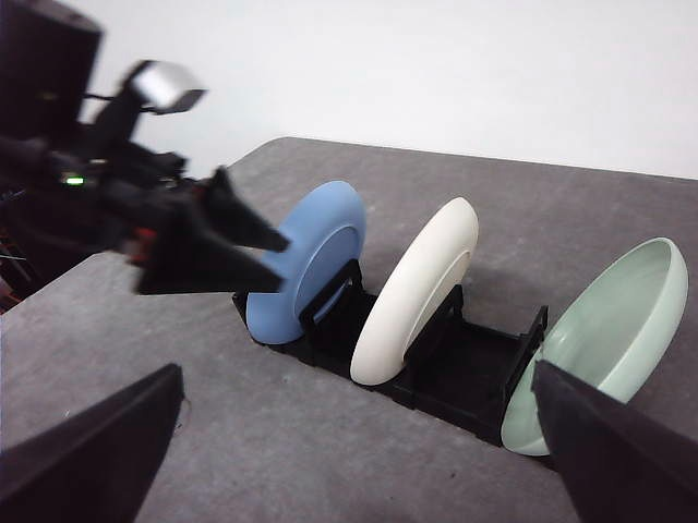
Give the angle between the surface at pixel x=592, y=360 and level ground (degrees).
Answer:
52 deg
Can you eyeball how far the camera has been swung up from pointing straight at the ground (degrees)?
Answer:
54 deg
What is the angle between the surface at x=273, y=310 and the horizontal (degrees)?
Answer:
77 deg
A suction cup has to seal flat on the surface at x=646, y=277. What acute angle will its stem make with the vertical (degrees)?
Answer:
65 deg
